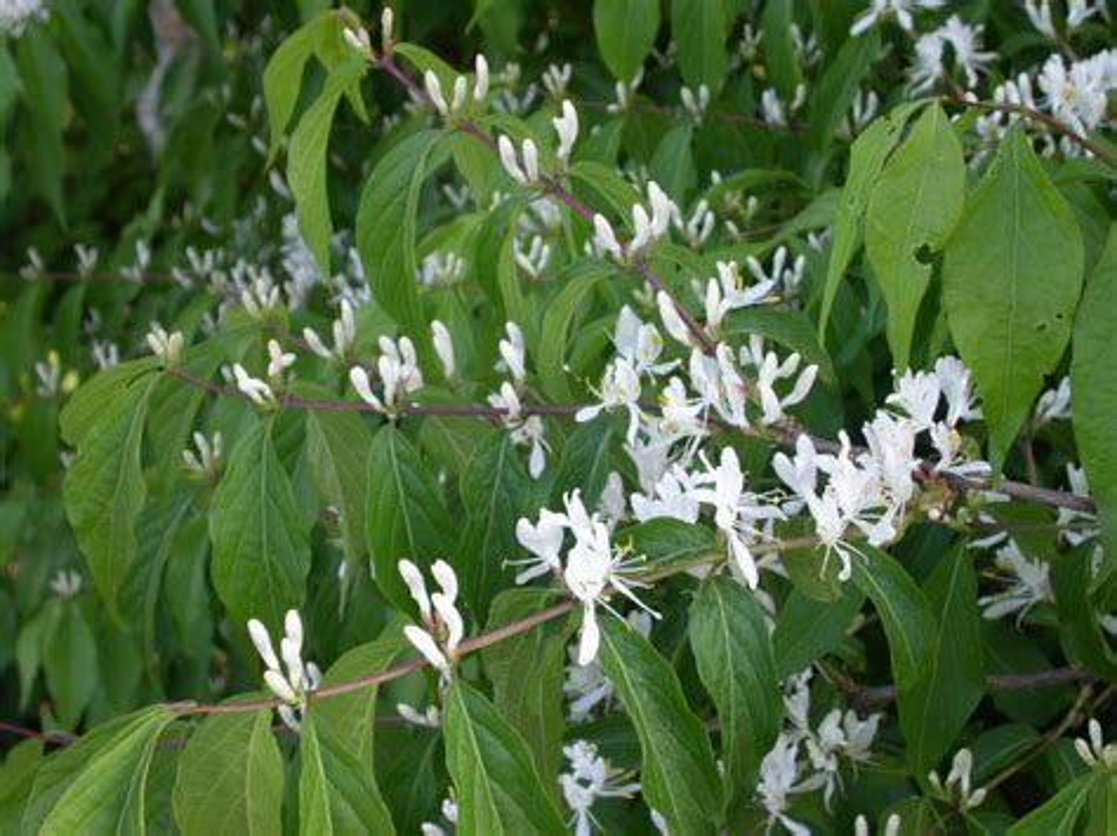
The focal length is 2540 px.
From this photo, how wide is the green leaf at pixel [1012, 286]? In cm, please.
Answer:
2.8
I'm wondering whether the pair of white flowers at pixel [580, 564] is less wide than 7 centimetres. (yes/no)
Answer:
Yes.
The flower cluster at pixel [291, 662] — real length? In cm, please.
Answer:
2.3
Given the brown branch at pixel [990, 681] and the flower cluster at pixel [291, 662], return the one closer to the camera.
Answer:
flower cluster
